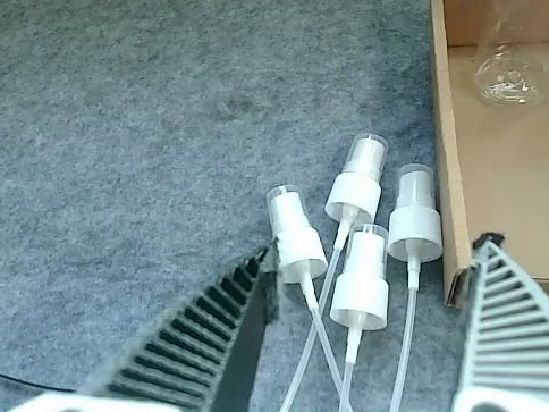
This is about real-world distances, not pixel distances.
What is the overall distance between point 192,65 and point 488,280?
0.24 meters

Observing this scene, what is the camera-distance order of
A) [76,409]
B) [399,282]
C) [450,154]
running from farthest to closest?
[399,282], [450,154], [76,409]

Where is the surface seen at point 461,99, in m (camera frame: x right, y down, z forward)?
(0.097, -0.055, 0.260)

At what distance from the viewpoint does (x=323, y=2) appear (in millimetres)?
316

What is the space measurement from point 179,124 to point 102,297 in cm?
10.2

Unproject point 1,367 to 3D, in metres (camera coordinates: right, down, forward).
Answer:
(-0.123, 0.072, 0.240)

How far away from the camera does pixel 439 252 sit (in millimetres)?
214

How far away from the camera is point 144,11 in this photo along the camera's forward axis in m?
0.34

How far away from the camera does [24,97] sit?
1.059ft

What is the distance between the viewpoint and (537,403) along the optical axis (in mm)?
74

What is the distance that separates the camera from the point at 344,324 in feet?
0.69

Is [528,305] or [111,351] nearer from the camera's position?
[528,305]

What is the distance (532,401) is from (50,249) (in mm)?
242

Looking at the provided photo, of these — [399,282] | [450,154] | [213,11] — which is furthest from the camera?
[213,11]

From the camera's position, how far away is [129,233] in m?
0.26

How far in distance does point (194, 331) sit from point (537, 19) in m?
0.20

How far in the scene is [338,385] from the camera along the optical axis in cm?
20.9

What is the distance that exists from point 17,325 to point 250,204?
0.12m

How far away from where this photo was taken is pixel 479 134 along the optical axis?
249 millimetres

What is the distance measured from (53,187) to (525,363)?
0.26 metres

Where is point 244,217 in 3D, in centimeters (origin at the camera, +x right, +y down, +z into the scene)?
(-1.5, 0.6, 25.3)

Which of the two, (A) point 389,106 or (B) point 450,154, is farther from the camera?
(A) point 389,106

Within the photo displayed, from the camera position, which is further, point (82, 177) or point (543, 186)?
point (82, 177)
